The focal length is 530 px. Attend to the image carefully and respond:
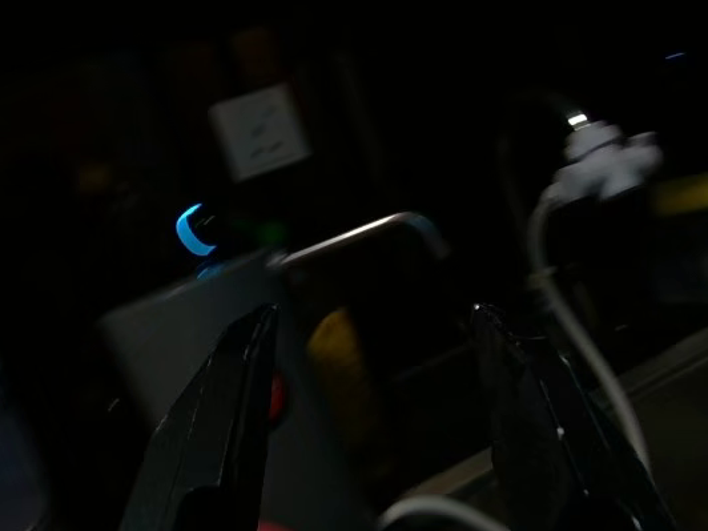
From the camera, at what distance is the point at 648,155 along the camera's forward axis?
42.7 cm

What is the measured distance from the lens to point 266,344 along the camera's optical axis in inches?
3.64

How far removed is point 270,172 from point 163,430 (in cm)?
49.0

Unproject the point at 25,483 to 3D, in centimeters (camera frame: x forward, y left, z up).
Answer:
(37.5, 24.0, -15.9)

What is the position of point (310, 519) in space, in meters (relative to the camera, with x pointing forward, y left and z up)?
(0.347, 0.029, -0.167)

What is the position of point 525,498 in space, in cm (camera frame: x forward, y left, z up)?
(7.8, -2.5, -3.4)

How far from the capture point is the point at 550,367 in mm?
81

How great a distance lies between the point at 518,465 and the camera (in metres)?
0.08

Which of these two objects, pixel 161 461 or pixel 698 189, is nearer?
pixel 161 461

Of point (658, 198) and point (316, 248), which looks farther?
point (658, 198)

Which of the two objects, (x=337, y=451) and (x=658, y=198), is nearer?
(x=337, y=451)

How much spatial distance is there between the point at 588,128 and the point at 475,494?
334mm

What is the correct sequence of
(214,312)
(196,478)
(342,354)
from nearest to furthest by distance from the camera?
(196,478) < (214,312) < (342,354)

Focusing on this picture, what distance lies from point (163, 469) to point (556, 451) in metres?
0.05

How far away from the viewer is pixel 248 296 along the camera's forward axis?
1.114ft

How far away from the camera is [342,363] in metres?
0.52

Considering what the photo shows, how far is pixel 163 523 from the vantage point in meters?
0.06

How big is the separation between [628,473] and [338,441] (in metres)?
0.34

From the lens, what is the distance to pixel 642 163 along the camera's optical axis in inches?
16.64

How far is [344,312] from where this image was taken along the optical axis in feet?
1.70

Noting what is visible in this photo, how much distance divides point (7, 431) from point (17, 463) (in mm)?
26

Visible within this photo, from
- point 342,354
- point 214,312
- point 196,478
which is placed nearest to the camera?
point 196,478

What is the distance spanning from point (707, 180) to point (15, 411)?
75.9cm
